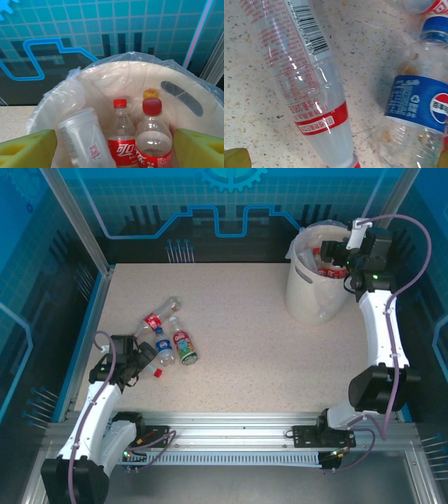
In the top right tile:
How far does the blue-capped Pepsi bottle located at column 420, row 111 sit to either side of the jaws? right: 6.4 cm
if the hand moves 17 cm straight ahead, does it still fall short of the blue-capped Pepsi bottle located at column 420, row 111 no
